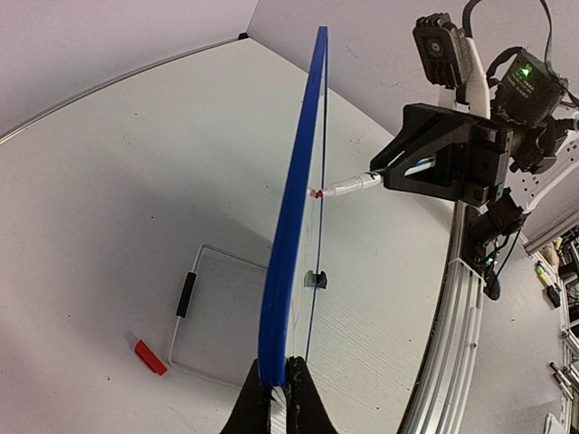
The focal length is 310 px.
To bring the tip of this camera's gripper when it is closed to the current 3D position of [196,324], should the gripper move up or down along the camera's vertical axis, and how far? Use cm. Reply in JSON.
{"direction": "down", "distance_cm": 7.5}

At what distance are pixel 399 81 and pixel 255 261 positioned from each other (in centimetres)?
58.2

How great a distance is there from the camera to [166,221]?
0.381m

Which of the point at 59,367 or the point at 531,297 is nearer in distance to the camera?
the point at 59,367

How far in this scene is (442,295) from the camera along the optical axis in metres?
0.494

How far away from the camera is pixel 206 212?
1.352ft

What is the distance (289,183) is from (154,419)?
0.302 meters

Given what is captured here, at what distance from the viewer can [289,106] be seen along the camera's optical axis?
0.636m

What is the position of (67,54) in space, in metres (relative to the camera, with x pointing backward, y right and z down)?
(-0.380, -0.357, -0.261)

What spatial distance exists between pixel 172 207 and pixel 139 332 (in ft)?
0.561

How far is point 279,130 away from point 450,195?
40.8cm

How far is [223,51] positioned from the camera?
0.677 meters

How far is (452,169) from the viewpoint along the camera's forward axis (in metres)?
0.213

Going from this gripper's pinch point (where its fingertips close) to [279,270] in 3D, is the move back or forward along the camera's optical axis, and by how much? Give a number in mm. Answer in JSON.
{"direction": "back", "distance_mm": 26}

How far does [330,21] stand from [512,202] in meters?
0.601

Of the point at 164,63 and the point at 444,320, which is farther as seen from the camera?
the point at 164,63

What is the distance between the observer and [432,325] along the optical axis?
0.445 m

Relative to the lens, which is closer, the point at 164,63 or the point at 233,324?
the point at 233,324

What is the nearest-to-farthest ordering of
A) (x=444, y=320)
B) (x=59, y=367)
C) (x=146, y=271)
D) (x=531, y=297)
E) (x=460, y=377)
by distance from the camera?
(x=59, y=367)
(x=146, y=271)
(x=460, y=377)
(x=444, y=320)
(x=531, y=297)

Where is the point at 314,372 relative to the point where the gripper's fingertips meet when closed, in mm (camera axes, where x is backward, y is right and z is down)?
(-245, 39, 143)

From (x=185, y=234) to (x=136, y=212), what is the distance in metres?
0.073

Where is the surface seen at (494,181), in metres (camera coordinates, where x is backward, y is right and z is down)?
(-0.198, 0.164, -0.023)

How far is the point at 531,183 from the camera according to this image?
459 mm

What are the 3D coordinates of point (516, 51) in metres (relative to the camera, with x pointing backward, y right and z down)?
(-0.200, 0.216, -0.147)

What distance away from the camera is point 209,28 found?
0.655 meters

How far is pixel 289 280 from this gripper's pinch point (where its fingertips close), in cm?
4.6

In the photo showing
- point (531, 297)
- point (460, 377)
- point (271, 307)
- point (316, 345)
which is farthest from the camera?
point (531, 297)
